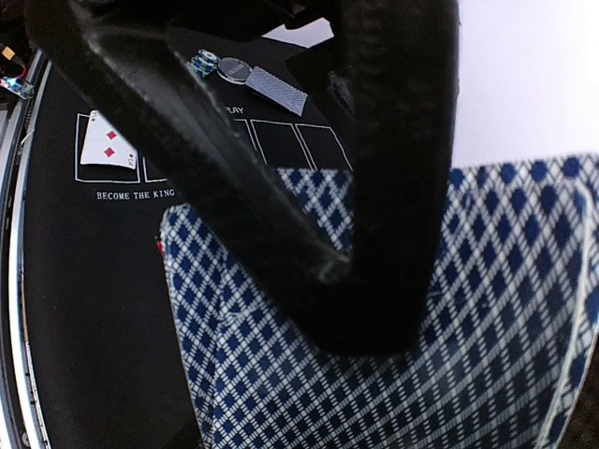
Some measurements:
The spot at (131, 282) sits 25 centimetres from the camera.
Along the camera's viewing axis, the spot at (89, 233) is 24 centimetres out.
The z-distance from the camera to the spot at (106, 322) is 22 centimetres.
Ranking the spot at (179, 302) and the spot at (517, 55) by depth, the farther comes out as the spot at (517, 55).
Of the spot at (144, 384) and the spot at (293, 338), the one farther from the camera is the spot at (144, 384).
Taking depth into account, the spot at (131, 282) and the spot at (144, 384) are 9 centimetres apart.
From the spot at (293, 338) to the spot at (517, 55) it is 69 centimetres.
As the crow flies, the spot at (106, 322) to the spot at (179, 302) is 22 centimetres.
